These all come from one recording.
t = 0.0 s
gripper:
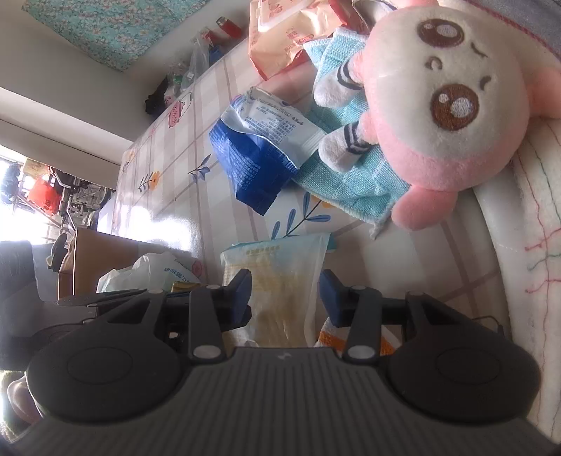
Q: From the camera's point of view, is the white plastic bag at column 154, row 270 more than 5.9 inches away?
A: yes
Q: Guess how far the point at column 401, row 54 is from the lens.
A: 3.4 inches
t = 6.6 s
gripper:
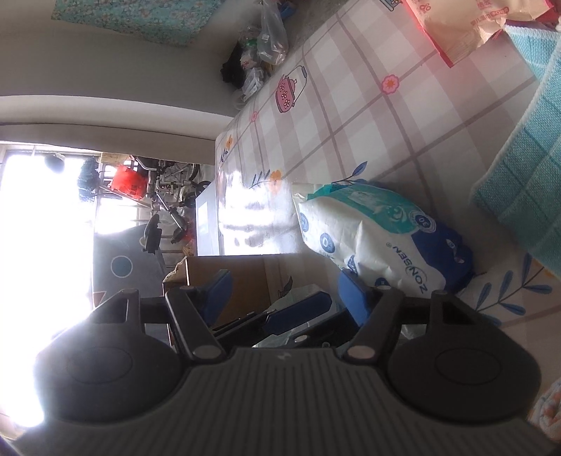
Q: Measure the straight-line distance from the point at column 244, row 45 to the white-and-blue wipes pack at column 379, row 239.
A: 65.4 inches
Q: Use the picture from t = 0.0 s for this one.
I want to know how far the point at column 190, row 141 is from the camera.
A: 14.8 inches
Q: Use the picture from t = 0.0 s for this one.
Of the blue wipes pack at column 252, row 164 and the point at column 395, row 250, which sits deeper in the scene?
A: the blue wipes pack at column 252, row 164
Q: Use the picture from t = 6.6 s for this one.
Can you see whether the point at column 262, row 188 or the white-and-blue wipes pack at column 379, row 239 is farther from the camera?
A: the point at column 262, row 188
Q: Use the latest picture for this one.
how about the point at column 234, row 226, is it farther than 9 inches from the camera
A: yes
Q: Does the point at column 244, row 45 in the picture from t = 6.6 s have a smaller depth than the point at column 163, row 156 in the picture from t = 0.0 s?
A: no
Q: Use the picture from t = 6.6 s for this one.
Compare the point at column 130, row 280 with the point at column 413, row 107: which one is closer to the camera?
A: the point at column 413, row 107
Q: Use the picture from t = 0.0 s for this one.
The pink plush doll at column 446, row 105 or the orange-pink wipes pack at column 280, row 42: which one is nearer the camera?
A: the pink plush doll
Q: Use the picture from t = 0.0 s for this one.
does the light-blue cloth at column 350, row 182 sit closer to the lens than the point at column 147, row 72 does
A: yes
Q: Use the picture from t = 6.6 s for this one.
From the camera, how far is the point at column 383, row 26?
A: 8.1 inches
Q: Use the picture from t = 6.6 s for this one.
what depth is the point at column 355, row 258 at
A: 5.2 inches
